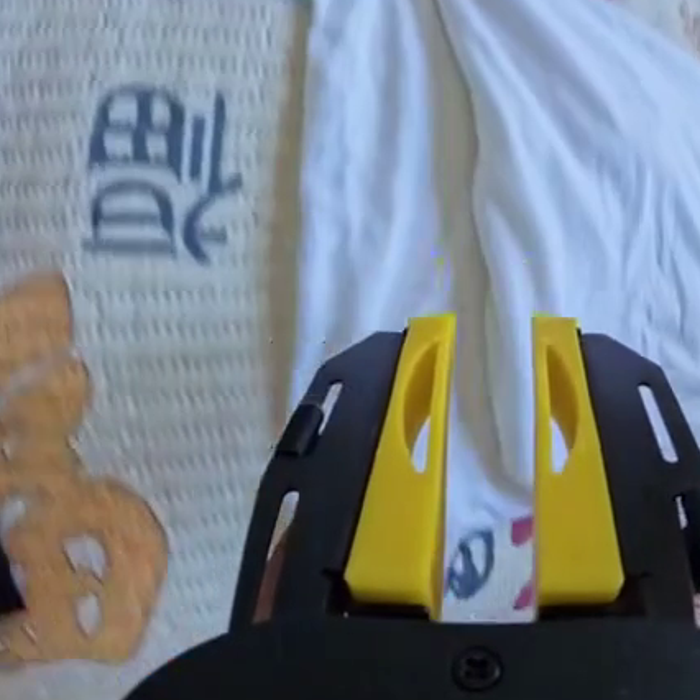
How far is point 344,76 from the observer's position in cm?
17.1

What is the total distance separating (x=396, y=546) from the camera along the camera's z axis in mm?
70

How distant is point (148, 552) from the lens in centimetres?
17.1

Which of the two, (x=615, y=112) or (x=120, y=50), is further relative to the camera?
(x=615, y=112)

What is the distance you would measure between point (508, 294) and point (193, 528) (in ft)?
0.551

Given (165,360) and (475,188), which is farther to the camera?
(475,188)

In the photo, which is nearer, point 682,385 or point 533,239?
point 533,239

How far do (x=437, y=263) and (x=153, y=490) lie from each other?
148mm

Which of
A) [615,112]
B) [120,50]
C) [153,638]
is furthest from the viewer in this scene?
[615,112]

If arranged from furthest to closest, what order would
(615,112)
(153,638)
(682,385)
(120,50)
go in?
(682,385) → (615,112) → (153,638) → (120,50)

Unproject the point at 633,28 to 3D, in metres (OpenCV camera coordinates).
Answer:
(0.181, -0.224, 0.225)

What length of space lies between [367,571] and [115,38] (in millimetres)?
192

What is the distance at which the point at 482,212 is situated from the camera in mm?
197

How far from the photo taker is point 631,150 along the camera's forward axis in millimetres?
222

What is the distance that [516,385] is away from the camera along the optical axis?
0.209 m

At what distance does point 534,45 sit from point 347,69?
99 millimetres

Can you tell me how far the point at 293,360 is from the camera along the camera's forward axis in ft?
0.598

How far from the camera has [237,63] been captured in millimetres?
160

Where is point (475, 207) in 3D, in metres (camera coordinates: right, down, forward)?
(0.055, -0.065, 0.198)

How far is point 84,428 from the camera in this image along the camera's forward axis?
0.161m

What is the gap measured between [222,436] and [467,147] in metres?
0.162

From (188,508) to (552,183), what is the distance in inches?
8.56

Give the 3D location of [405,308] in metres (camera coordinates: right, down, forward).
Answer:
(0.023, -0.017, 0.193)
